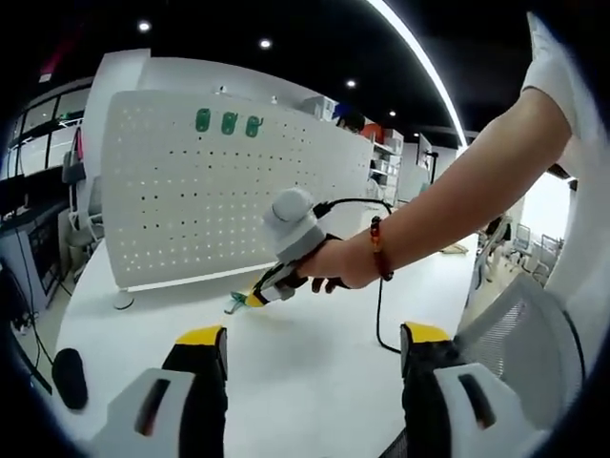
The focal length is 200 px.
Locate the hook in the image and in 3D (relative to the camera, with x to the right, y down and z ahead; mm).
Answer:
[235, 304], at (-129, 124, 322)

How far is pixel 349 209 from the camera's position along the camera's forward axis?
626mm

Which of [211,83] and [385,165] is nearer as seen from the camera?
[211,83]

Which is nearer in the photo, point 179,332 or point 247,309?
point 179,332

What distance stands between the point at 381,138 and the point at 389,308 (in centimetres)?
513.6

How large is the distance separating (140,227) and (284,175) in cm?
32.1

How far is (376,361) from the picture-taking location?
9.37 inches

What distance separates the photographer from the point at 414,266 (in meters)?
0.586

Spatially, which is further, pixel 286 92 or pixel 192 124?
pixel 286 92

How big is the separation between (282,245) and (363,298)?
0.829 feet

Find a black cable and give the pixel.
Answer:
(379, 315)

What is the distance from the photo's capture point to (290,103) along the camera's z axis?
9.113 feet

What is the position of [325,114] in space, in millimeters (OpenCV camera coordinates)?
(245, -1864, 2738)

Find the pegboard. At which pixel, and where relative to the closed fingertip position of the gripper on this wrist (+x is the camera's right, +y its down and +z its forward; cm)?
(191, 200), offset (-21.4, -11.1, 19.5)

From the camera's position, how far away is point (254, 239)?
437 millimetres

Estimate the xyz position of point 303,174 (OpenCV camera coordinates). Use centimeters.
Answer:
(-1.5, -14.3, 46.9)

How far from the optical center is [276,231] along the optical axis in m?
0.228

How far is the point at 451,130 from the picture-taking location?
3.673 metres

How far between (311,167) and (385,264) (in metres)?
0.347

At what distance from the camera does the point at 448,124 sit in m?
3.519
